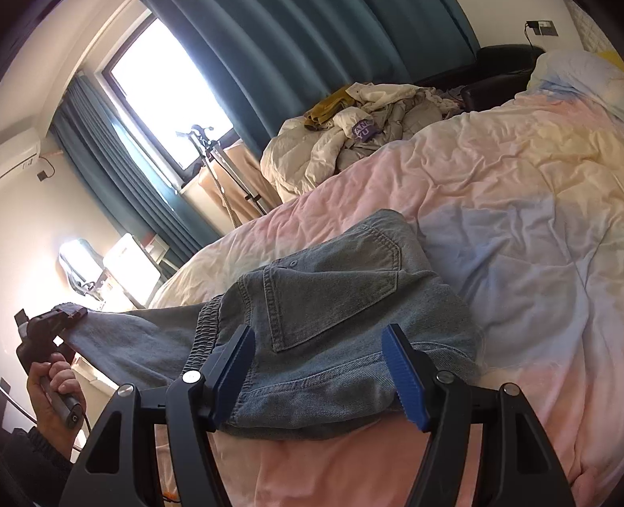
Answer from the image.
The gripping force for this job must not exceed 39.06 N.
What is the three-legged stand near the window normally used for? Supporting a camera or similar equipment
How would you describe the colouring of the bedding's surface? The bedding has soft, blended patches of pink, pale yellow and pale blue.
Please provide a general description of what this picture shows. A gripper with two blue-padded fingers is positioned before a folded denim garment on a pastel-coloured bed, while a hand holds another gripping device at the left and a curtained window is visible in the background.
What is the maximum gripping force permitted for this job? 39.06 N
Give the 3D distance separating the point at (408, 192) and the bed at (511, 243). 196 mm
